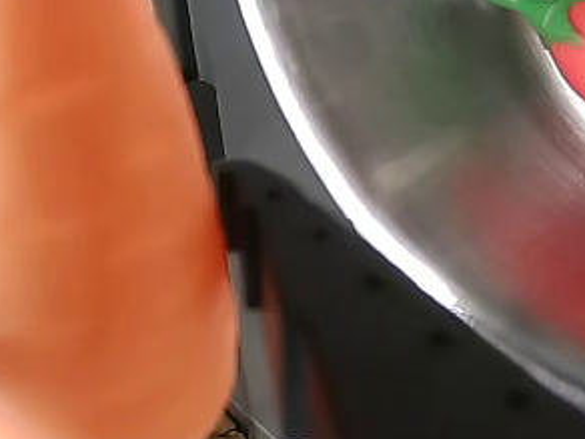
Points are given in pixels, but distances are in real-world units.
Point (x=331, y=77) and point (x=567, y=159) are 3 inches apart.
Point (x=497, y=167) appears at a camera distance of 11 inches.
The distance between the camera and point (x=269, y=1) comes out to 10 inches.
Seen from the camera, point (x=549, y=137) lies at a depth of 11 inches.
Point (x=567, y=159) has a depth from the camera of 11 inches.
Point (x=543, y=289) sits 10 inches from the camera.
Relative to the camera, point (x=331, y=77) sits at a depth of 10 inches.
